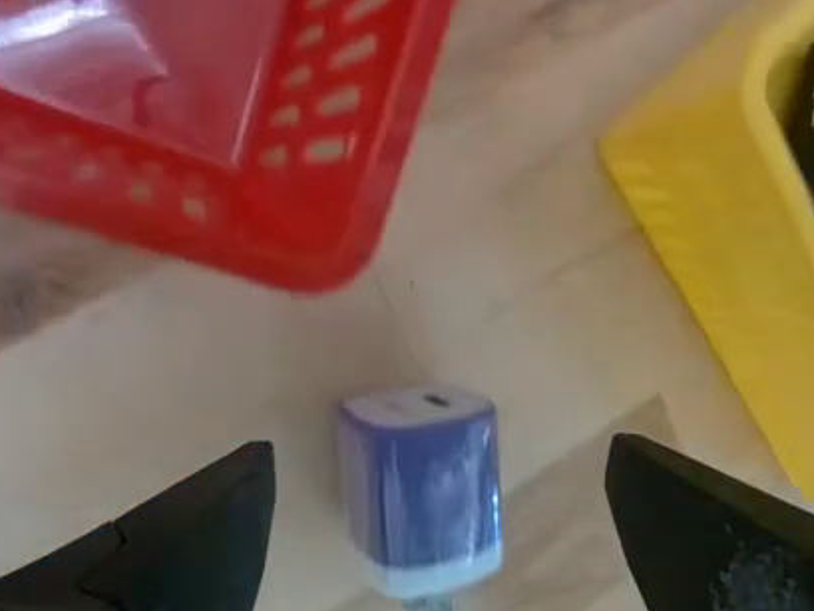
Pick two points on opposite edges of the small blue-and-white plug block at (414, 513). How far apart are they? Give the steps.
Real size ≈ 3.2 cm
Edges: (347, 516), (500, 510)
Size in pixels = √((500 − 347)² + (516 − 510)²) = 153 px
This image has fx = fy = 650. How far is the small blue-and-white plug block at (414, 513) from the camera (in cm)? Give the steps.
Depth = focal length × real size ÷ size in pixels = 650 × 3.2 ÷ 153 = 13.6 cm
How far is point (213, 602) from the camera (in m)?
0.078
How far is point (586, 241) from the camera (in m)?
0.156
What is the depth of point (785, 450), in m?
0.179
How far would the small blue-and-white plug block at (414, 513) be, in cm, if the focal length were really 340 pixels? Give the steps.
Depth = focal length × real size ÷ size in pixels = 340 × 3.2 ÷ 153 = 7.1 cm
